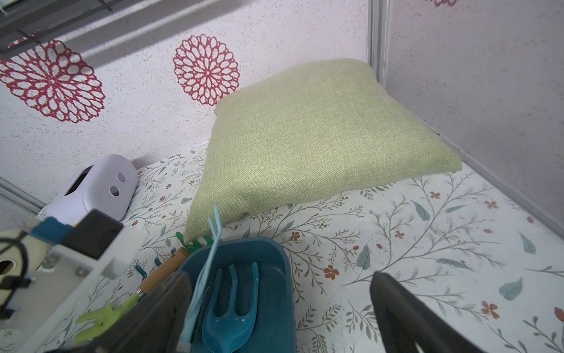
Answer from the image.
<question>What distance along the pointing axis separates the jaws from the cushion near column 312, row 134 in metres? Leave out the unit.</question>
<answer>0.228</answer>
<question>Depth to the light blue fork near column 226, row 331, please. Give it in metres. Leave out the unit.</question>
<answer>0.244</answer>
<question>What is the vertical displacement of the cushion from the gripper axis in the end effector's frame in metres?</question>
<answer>up: 0.004</answer>
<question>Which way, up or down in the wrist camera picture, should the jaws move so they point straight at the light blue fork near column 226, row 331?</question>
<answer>down</answer>
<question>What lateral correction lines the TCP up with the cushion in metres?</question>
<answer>right: 0.047</answer>
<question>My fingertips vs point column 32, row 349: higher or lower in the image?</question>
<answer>higher</answer>
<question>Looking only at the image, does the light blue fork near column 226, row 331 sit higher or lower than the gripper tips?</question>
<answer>lower</answer>
